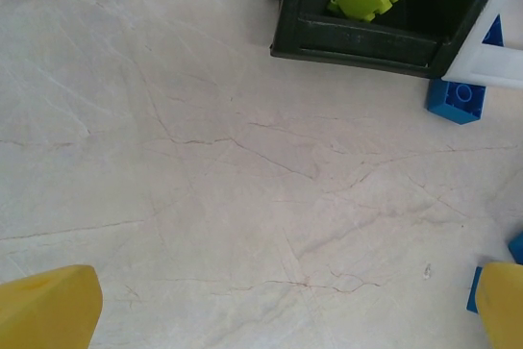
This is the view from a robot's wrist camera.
Operator: To back off from the stray blue brick near 456,98, should the gripper head left or right in the camera's view?
Robot: Left.
Operator: If this photo were printed and then turned round through a half circle, which side would the stray blue brick near 456,98 be on, left or right?
Robot: Left.
